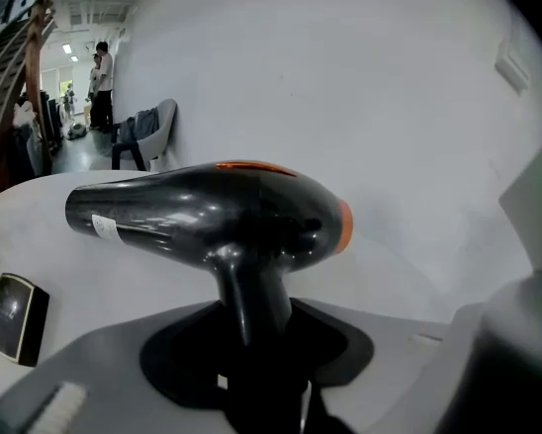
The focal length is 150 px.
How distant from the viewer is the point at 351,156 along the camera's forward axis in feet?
1.12

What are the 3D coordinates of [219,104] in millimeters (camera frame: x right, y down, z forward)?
(-198, -455, 502)

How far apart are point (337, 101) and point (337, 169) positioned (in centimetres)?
17.4

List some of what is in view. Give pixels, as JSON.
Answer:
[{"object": "handle", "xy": [246, 300]}]

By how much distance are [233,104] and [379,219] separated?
1.967 feet

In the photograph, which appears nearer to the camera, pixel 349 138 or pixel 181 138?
pixel 349 138

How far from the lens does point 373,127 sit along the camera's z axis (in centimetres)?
28.8

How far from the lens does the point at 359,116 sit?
0.30 metres

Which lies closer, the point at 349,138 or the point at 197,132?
the point at 349,138

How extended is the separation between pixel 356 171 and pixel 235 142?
42.3 centimetres

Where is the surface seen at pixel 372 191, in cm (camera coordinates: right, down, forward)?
(25.3, -6.7, 33.7)

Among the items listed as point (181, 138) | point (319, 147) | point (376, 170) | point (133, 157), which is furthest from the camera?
point (181, 138)

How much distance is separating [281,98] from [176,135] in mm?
692

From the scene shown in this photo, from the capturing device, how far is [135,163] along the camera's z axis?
1.809ft

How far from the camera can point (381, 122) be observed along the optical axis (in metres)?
0.27

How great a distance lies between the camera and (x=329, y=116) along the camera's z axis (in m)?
0.33

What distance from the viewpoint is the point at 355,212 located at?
37.6 centimetres

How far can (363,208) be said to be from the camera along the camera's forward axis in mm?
361
